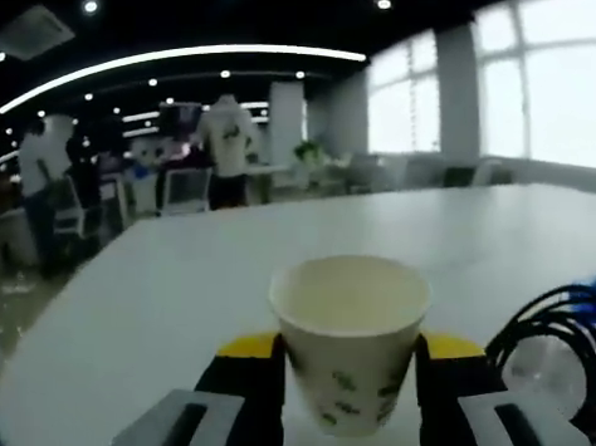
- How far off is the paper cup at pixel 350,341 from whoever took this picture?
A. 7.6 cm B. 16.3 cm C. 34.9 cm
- A. 7.6 cm
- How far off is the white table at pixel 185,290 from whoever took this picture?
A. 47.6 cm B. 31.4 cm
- B. 31.4 cm
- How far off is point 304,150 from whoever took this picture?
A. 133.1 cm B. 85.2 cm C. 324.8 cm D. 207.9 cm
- C. 324.8 cm
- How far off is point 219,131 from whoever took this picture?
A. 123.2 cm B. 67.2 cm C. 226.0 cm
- C. 226.0 cm
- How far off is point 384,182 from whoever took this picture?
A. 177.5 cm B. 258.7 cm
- B. 258.7 cm
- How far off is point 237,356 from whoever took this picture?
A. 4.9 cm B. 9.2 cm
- B. 9.2 cm
